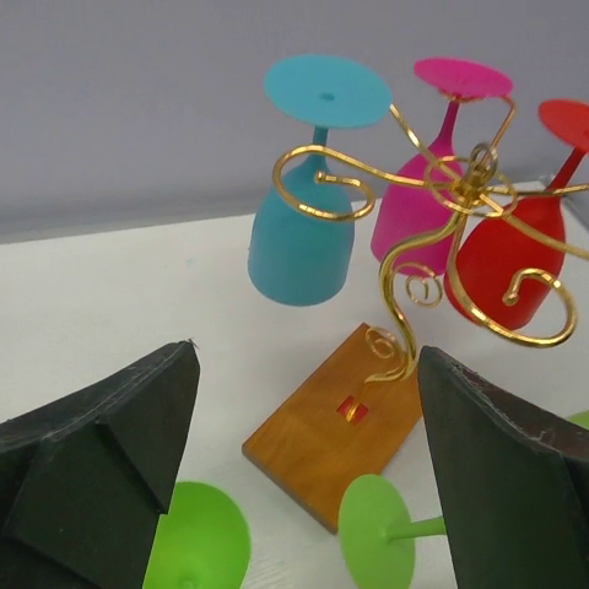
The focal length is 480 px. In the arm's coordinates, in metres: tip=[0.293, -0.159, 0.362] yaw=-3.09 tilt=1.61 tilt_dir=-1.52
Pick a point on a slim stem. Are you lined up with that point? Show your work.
Slim stem: at (433, 527)
Spot straight below the gripper: (246, 579)
Error right in the picture ≈ 0.103 m
Error up in the picture ≈ 0.000 m
Picture right, in the arm's axes = (cos(yaw), sin(yaw)) = (cos(-3.09), sin(-3.09)) = (-0.999, -0.052)
Picture up, in the arm's axes = (-sin(yaw), cos(yaw)) = (0.052, -0.999)
Move = error right · picture right + error up · picture up = 0.103 · (-0.999, -0.052) + 0.000 · (0.052, -0.999) = (-0.103, -0.005) m
Target = tip + move = (0.293, -0.159) + (-0.103, -0.005) = (0.190, -0.164) m
Length of the move = √((-0.103)² + (-0.005)²) = 0.103 m
Lined up (within 0.02 m)? 0.103 ≥ 0.02, so no
